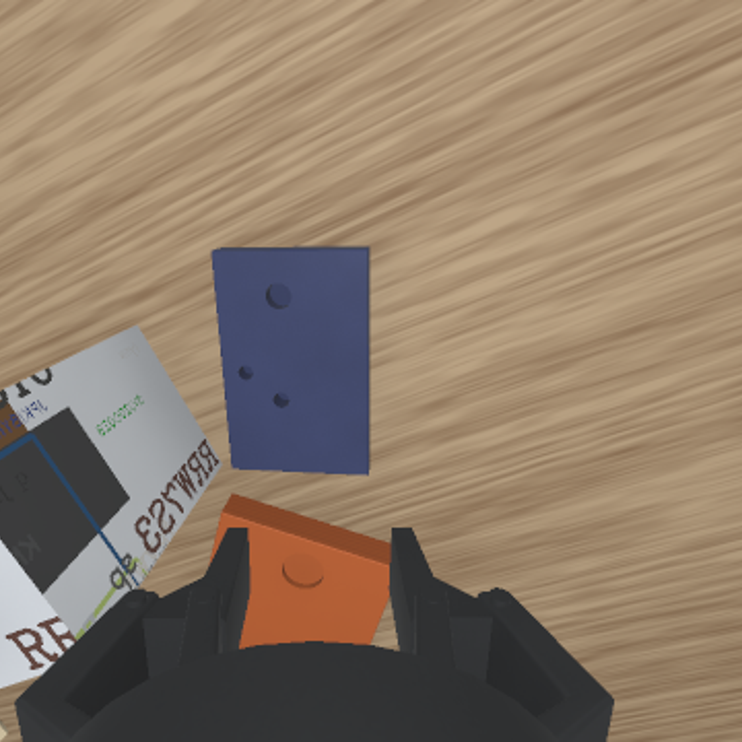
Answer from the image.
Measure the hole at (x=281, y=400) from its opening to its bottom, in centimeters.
0.8

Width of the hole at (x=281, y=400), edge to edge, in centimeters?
0.7

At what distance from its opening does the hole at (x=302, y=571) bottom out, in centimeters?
0.3

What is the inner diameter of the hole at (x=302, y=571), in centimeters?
1.9

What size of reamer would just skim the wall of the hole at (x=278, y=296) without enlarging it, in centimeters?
1.0

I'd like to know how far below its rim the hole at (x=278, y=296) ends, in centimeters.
0.7

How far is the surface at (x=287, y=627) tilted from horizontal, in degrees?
0

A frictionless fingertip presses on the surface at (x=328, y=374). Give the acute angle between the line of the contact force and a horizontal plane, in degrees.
90

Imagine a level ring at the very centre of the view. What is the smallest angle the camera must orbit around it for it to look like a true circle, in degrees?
19

